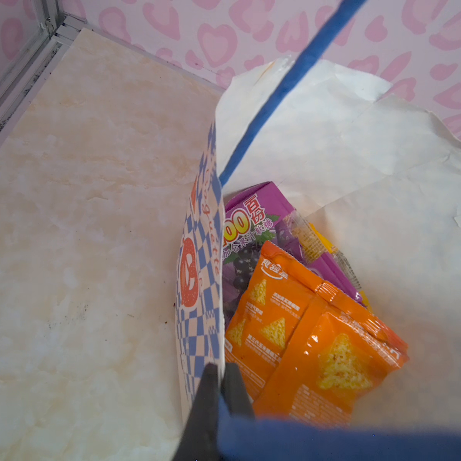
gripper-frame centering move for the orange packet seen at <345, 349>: right: 11 cm; down: 10 cm
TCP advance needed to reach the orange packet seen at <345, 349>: 9 cm
